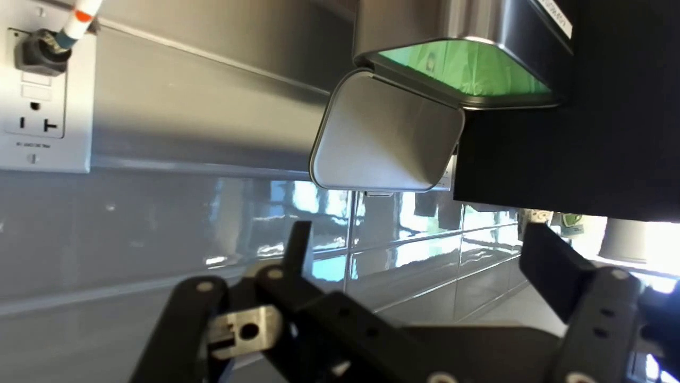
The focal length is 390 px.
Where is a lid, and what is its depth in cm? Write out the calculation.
Pixel: (387, 132)
Edges: (364, 191), (405, 90)
Size in pixels = sqrt((405 - 364)^2 + (191 - 90)^2) = 109 px
Actual size: about 10.9 cm
Distance from the camera = focal length * actual size / size in pixels = 390 * 10.9 / 109 = 39.0 cm
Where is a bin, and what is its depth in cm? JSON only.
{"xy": [425, 21], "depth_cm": 26.9}
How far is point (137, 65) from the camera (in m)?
0.315
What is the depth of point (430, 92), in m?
0.405
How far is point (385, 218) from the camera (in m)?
0.643
